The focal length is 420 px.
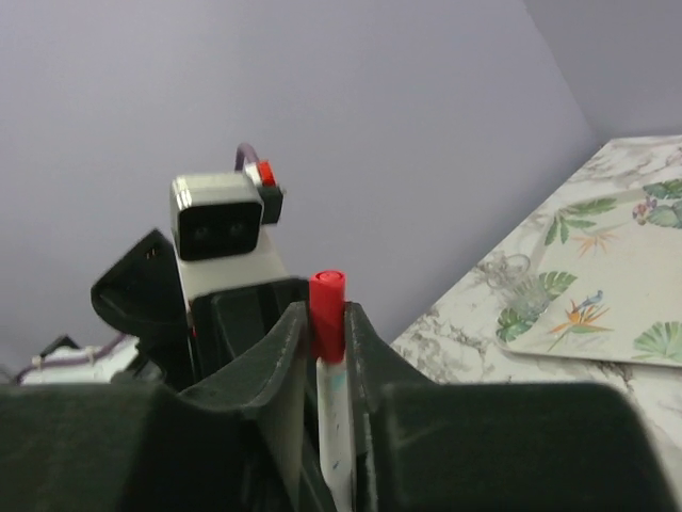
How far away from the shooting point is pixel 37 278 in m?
0.61

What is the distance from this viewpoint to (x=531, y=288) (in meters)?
0.58

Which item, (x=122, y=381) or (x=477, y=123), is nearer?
(x=122, y=381)

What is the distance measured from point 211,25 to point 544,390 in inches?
27.77

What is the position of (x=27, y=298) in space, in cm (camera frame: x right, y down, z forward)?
(-47.1, 5.9, 61.5)

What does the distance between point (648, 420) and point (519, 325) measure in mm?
203

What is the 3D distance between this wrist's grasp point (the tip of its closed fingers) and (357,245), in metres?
0.59

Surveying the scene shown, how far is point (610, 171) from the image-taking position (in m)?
0.71

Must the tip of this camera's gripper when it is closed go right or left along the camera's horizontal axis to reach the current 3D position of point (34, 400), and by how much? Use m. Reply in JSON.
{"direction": "left", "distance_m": 0.019}

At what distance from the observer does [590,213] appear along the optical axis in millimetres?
652

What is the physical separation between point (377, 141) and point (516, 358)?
405 mm

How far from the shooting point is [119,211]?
0.62 meters

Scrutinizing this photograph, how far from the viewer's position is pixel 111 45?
579 mm

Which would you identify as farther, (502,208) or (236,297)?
(502,208)

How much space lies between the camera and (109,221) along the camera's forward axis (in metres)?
0.62

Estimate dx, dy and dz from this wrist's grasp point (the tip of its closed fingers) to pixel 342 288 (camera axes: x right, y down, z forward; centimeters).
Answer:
(0.6, -1.0, -1.2)

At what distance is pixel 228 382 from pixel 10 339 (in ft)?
2.40

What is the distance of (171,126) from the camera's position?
0.62 m

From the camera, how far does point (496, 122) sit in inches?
29.98

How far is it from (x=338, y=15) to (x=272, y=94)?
0.534ft

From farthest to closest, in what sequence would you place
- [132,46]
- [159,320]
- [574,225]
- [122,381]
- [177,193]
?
1. [574,225]
2. [132,46]
3. [122,381]
4. [159,320]
5. [177,193]

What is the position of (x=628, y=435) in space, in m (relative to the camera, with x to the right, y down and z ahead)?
(0.022, 0.013, 0.031)

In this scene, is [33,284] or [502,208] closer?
[33,284]

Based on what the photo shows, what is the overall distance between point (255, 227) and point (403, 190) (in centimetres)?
55.2

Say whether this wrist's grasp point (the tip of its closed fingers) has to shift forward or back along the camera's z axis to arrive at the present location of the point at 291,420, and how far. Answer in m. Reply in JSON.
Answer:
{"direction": "back", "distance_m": 0.055}

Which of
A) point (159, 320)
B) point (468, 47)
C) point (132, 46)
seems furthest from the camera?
point (468, 47)

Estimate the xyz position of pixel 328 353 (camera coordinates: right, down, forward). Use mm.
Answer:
(-5, 32, 140)
